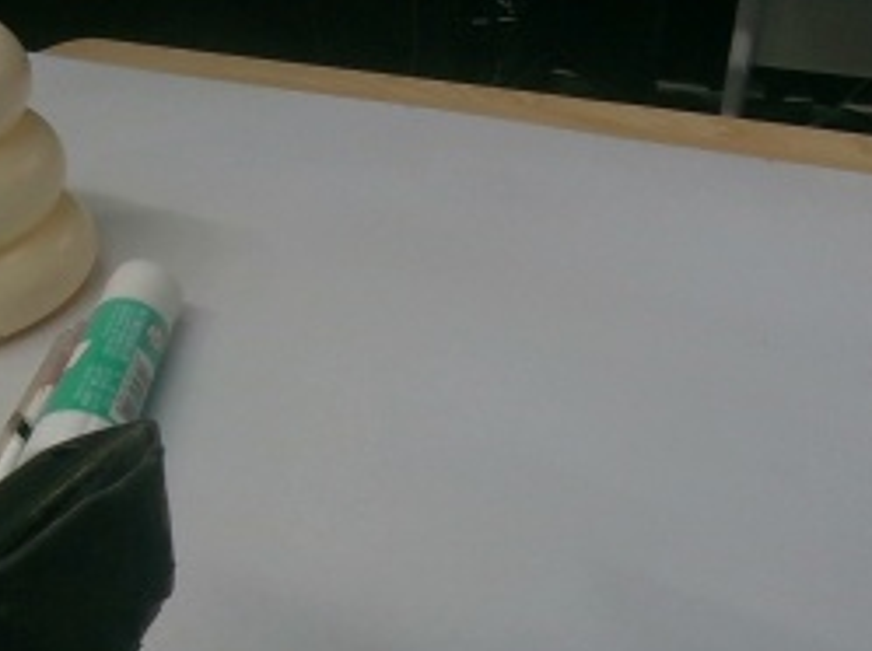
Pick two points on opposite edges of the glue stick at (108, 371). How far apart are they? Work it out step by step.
Actual size ≈ 2.4 cm
Edges: (75, 354), (146, 391)
Size in pixels = √((146 - 75)² + (391 - 354)²) = 80 px
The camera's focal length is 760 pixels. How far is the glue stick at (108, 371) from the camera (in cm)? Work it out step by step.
Depth = focal length × actual size / size in pixels = 760 × 2.4 / 80 = 22.8 cm
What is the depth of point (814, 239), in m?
0.305
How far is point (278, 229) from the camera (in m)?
0.336
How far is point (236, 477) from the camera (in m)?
0.223
